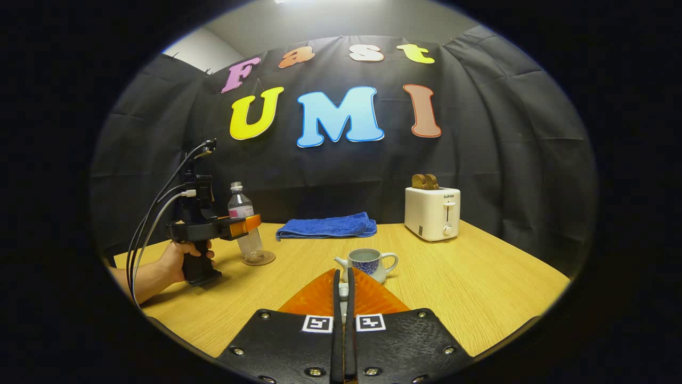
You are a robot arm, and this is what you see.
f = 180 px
How far is pixel (331, 100) from me, looking through this camera?
A. 382 mm
B. 631 mm
Answer: B
Could you figure out which of pixel (237, 122) and the white teapot located at (368, 264) is farther away?
A. the white teapot located at (368, 264)
B. pixel (237, 122)
Answer: B
Any idea how far the folded blue towel located at (328, 225) is from the white toaster located at (433, 213)?
A. 351 mm
B. 601 mm
Answer: A
